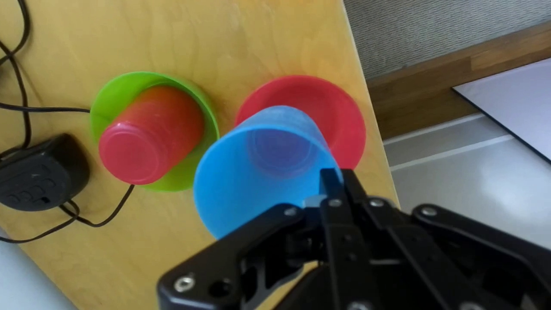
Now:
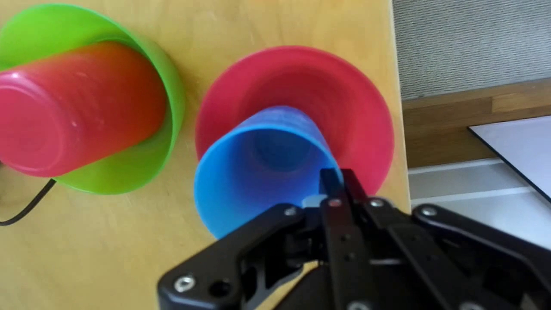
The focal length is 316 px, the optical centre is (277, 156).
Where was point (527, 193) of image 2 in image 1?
[510, 140]
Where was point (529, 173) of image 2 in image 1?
[507, 122]
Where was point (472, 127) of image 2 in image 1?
[455, 87]
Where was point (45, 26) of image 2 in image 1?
[122, 85]
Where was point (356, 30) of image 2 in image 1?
[330, 51]
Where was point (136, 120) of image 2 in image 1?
[190, 138]
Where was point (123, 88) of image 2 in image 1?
[180, 118]
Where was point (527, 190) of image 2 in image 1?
[509, 137]
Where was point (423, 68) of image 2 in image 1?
[403, 40]
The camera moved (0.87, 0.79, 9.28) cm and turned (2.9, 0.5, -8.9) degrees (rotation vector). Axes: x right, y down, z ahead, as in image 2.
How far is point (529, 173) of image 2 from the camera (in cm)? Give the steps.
In image 1: (507, 122)
Lens distortion: small
With the camera's turn undone = (507, 122) rotated by (-2.9, -0.5, 8.9) degrees = (504, 174)
Parallax in x = 504 - 529 = -25 px
Pixels from centre = 504 - 277 = 227 px
Depth = (focal length * move right - pixels from centre * move ahead) / parallax = (316 * 0.87 - 227 * 9.28) / (-25) = (274.92 - 2106.56) / (-25) = -1831.64 / (-25) = 73.3 cm
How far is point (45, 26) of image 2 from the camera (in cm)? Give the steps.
In image 1: (122, 85)
Lens distortion: small
With the camera's turn undone = (122, 85) rotated by (-2.9, -0.5, 8.9) degrees = (132, 78)
Parallax in x = 132 - 45 = 87 px
Pixels from centre = 132 - 277 = -145 px
Depth = (focal length * move right - pixels from centre * move ahead) / parallax = (316 * 0.87 - (-145) * 9.28) / 87 = (274.92 - (-1345.6)) / 87 = 1620.52 / 87 = 18.6 cm
